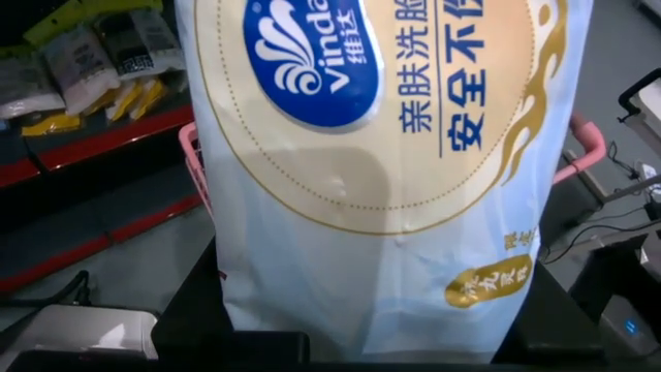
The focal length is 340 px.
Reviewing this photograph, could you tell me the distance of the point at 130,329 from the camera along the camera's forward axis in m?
0.834

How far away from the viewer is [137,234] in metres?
1.105

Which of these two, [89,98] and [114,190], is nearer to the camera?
[89,98]

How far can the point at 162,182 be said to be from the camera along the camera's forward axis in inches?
43.58

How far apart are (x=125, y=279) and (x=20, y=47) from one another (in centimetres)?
69.7

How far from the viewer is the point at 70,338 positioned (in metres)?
0.798

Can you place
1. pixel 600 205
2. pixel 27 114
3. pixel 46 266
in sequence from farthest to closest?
1. pixel 600 205
2. pixel 46 266
3. pixel 27 114

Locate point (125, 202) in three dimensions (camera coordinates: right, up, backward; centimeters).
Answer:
(-63.7, -4.0, -106.0)

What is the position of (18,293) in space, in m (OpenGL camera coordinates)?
(-0.901, -0.303, -0.983)

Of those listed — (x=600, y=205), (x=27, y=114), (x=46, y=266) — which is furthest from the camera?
(x=600, y=205)

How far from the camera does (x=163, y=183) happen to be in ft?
3.631

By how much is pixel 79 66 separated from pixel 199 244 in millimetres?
653

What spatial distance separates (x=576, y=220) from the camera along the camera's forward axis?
161.7 cm

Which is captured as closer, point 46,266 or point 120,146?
point 120,146

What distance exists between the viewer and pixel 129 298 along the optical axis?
3.512 ft

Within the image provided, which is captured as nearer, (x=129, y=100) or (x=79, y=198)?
(x=129, y=100)

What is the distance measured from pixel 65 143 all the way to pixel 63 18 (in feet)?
0.915

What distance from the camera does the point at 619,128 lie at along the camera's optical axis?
204.3 cm

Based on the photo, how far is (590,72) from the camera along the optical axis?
86.61 inches

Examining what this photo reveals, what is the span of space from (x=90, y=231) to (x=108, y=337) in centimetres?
35.5

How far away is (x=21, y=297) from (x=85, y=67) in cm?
74.7

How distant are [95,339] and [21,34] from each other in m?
0.710

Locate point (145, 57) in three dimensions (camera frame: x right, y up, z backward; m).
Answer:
(-0.382, 0.276, -0.700)
